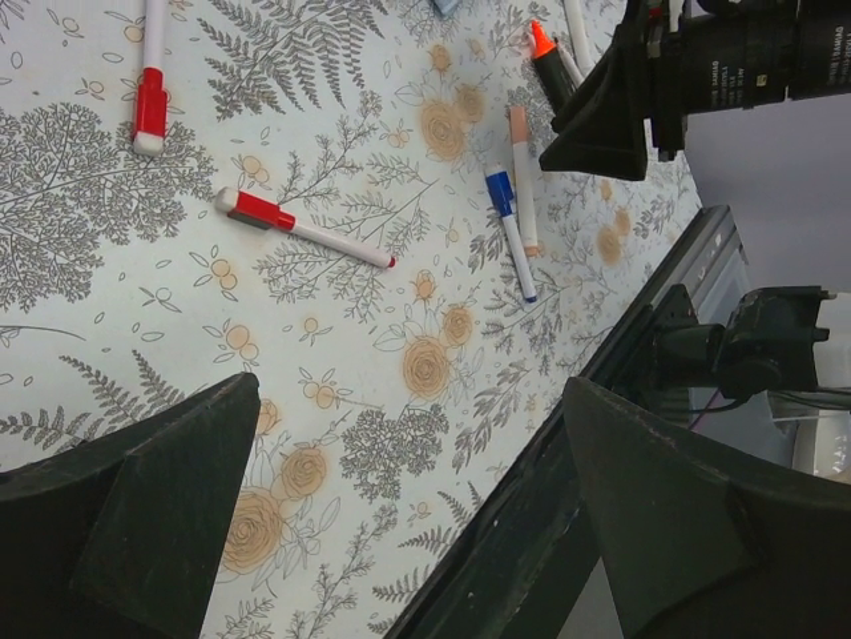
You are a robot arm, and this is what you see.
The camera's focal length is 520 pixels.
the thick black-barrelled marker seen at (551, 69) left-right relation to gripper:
Right.
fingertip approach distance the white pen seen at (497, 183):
25.2 centimeters.
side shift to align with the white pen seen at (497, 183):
Right: 6.2 centimeters.
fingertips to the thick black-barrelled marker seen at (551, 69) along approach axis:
37.6 centimeters.
